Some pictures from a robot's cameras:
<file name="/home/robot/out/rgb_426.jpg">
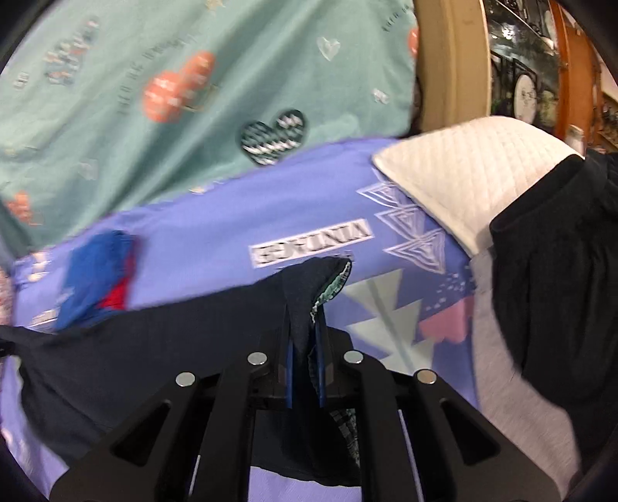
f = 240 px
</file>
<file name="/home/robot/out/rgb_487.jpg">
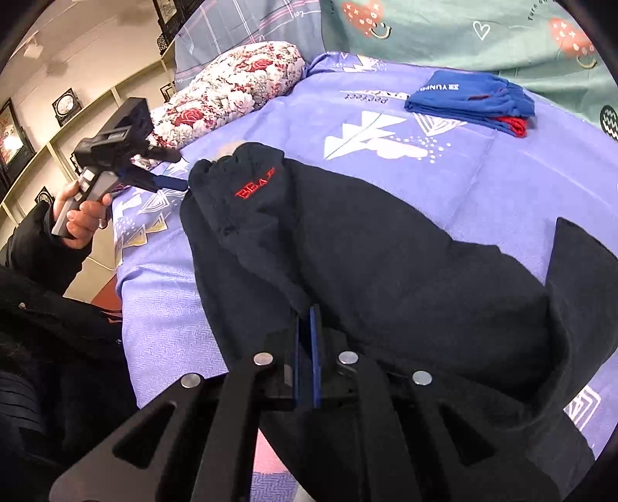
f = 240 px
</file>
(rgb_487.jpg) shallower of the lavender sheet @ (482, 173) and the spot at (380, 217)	spot at (380, 217)
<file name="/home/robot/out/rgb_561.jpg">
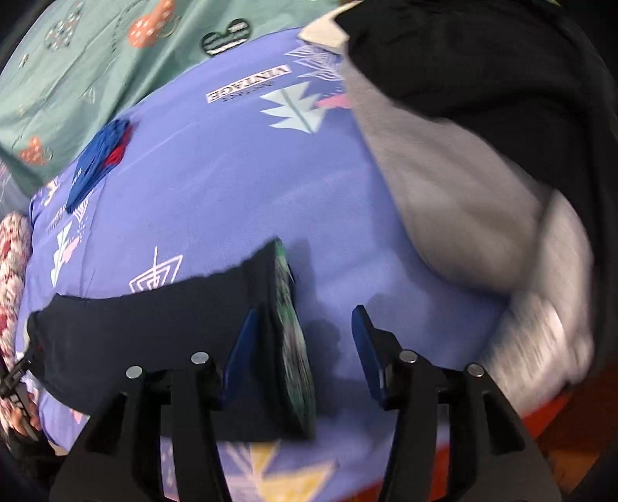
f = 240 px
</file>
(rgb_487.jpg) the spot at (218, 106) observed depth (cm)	53
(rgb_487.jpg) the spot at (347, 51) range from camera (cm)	55
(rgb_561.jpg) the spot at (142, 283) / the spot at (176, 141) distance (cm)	26
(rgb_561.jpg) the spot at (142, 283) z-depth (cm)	22
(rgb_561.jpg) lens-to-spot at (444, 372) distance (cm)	7
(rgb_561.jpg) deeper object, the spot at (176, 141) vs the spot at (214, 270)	spot at (176, 141)
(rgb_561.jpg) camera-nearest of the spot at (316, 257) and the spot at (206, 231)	spot at (316, 257)
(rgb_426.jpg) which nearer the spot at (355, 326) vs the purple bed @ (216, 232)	spot at (355, 326)
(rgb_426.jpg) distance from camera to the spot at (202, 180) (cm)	44
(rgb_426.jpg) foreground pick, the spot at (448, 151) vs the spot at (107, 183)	spot at (448, 151)
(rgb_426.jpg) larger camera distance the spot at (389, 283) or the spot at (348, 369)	spot at (389, 283)
